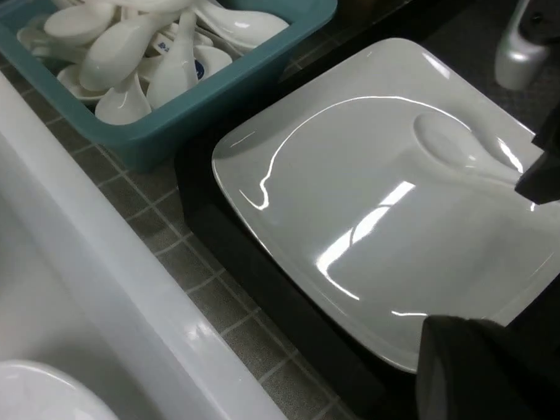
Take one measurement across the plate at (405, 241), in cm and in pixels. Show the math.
Real span ≈ 24.6 cm
Edge pixels: (309, 82), (506, 323)
Span in pixels = √((506 − 309)² + (323 − 82)²) = 311 px
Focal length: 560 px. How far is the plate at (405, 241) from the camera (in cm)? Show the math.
Distance from the camera = focal length × real span ÷ span in pixels = 560 × 24.6 ÷ 311 = 44.3 cm
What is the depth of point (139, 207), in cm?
43.4
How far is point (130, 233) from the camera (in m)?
0.256
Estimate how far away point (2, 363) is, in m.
0.346
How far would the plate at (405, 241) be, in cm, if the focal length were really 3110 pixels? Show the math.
Distance from the camera = focal length × real span ÷ span in pixels = 3110 × 24.6 ÷ 311 = 246.0 cm
